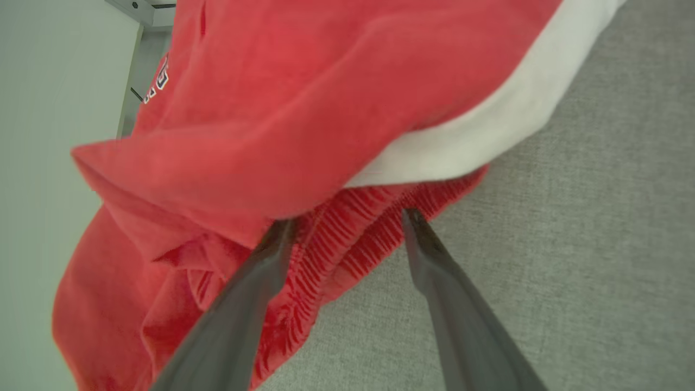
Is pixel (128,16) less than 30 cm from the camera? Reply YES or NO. NO
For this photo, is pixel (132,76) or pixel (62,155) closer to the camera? Pixel (62,155) is nearer.
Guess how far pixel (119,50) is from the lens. Somewhere near 48.8 cm.
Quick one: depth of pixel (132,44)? Looks like 50.7 cm.
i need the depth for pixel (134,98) Its depth is about 53.5 cm.
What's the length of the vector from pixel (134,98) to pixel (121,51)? Close to 8.9 cm.
